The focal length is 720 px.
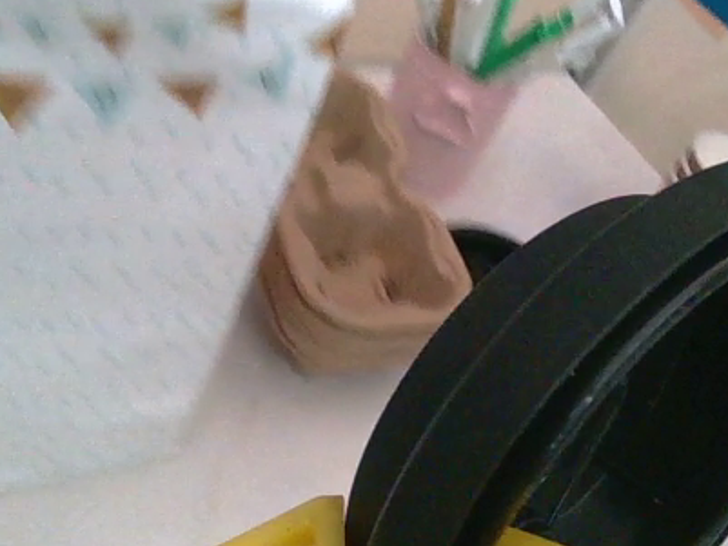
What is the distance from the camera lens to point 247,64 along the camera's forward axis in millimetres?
194

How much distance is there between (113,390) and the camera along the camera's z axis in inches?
11.68

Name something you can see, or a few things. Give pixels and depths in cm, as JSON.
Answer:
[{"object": "black lid", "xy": [621, 372], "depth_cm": 6.2}]

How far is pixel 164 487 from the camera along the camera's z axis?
0.354 metres

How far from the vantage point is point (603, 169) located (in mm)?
698

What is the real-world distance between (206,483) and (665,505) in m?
0.281

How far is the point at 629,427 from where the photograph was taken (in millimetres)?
127

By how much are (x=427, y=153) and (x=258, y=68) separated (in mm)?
351

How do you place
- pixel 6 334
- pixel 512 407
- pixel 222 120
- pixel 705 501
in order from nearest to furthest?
pixel 512 407
pixel 705 501
pixel 222 120
pixel 6 334

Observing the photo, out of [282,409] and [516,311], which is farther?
[282,409]

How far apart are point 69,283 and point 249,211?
6.5 centimetres

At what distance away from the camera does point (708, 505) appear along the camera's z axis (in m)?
0.119

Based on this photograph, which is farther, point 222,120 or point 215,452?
point 215,452

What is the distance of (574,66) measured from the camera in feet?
2.783

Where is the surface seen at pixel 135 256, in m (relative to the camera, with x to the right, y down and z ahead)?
(-0.077, -0.005, 0.244)

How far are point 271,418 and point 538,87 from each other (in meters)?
0.520

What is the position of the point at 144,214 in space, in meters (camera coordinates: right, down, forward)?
(-0.070, -0.019, 0.230)

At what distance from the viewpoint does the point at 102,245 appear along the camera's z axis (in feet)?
0.771
